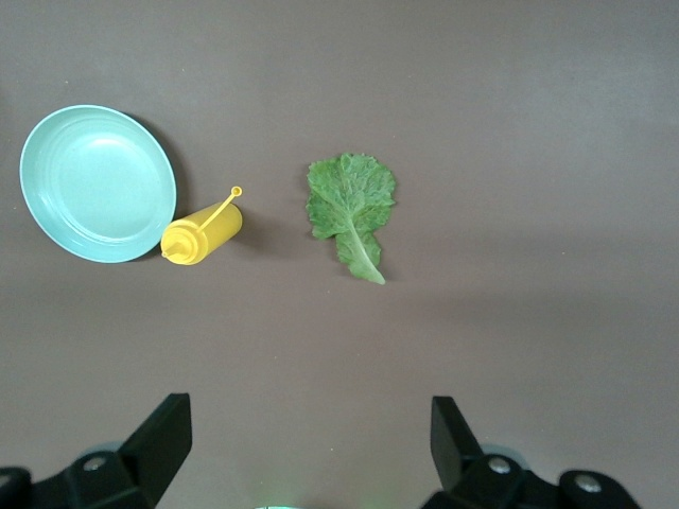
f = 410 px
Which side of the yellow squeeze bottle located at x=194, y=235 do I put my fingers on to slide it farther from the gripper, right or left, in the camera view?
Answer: right
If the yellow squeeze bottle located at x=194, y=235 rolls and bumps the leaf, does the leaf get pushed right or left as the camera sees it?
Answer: right
